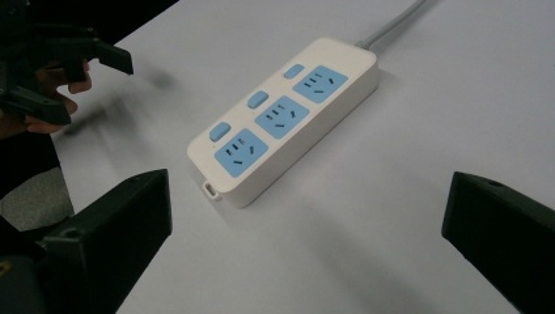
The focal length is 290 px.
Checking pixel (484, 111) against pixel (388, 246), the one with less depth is pixel (388, 246).
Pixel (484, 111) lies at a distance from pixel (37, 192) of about 200.2 centimeters.
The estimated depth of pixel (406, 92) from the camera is 23.4 centimeters.
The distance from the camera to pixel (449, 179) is 18.3 centimeters.
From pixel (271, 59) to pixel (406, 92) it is 15.3 centimeters.
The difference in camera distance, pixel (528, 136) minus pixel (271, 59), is -13.9 centimeters.
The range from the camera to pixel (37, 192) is 154.8 centimeters.
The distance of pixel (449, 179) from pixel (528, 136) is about 5.7 centimeters.
